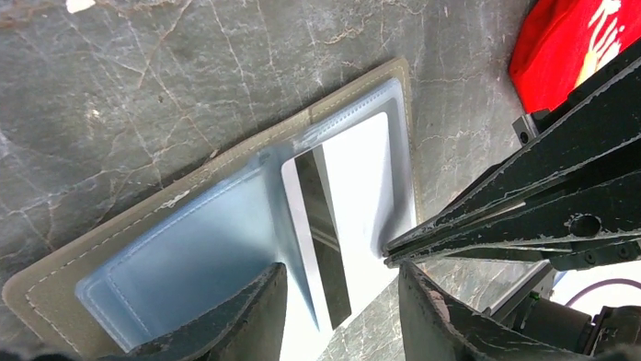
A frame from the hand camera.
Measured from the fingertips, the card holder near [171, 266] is 0.06 m away.
